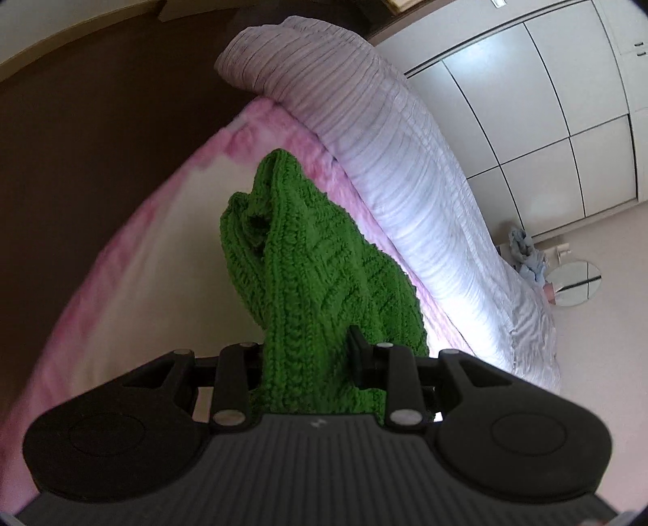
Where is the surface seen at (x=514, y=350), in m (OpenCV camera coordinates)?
(0.888, 0.417, 1.104)

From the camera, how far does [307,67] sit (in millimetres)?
423

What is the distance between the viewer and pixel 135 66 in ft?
2.514

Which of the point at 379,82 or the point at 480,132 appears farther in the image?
the point at 480,132

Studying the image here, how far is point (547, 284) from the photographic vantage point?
1849 mm

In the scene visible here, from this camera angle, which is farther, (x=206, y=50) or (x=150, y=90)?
(x=206, y=50)

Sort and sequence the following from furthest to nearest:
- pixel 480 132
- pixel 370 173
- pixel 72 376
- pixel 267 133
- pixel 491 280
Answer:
pixel 480 132, pixel 491 280, pixel 370 173, pixel 267 133, pixel 72 376

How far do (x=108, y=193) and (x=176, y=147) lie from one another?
290 millimetres

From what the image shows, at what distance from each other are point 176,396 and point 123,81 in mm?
1110

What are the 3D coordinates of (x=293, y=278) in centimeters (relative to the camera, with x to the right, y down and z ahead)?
(-1.0, 0.8, 12.2)

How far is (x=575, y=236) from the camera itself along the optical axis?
1.952 metres

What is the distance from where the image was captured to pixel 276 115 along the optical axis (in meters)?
0.454

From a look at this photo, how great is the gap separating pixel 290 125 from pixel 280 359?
0.454 metres

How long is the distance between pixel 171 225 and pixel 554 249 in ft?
9.252

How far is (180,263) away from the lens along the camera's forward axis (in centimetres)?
22.2

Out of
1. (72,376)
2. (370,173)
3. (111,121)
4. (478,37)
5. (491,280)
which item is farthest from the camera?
(478,37)

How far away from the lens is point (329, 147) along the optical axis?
1.670ft

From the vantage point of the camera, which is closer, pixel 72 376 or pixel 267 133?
pixel 72 376

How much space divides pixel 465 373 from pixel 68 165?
3.043ft

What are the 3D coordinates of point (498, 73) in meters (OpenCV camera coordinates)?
(1.159, -1.187, 1.393)

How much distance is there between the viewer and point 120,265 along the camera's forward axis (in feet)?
0.723

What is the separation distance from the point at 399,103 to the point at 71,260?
86.8 centimetres

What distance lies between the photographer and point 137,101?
0.766 m
